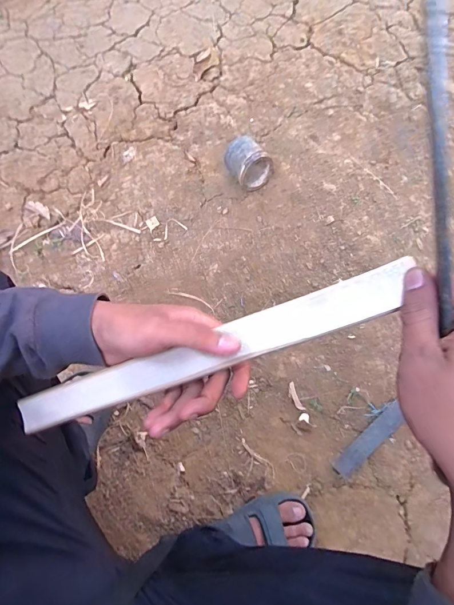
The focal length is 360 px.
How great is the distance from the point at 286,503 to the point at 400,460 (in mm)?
234

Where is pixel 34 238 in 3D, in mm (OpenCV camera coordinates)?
(-460, -154, 853)

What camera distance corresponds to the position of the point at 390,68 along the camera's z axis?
3.419 feet

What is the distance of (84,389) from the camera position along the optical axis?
1.037 feet

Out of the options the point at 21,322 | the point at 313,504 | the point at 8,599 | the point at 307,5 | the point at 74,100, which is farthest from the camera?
the point at 307,5

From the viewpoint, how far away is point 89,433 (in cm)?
63.7

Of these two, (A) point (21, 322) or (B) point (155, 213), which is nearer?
(A) point (21, 322)

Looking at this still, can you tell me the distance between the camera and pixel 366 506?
63.3cm

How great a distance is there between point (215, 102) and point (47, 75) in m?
0.524

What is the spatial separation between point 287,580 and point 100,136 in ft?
3.435

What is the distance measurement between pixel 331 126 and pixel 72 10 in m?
0.969

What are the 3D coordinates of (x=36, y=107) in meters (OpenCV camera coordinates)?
(-0.540, -0.553, 1.014)

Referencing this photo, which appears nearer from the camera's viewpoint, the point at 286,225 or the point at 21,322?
the point at 21,322

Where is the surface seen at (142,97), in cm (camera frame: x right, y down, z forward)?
(-24.2, -58.7, 102.2)

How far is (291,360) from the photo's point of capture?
2.421 ft

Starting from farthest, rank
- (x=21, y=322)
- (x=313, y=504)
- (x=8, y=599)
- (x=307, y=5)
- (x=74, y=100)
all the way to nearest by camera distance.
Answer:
(x=307, y=5), (x=74, y=100), (x=313, y=504), (x=8, y=599), (x=21, y=322)

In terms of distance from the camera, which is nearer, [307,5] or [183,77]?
[183,77]

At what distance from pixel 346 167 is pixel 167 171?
0.458m

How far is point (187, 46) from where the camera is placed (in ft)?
3.639

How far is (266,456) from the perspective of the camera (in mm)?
663

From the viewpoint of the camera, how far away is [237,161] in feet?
2.715

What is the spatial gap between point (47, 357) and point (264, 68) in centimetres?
110.2

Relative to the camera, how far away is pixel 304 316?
0.260m
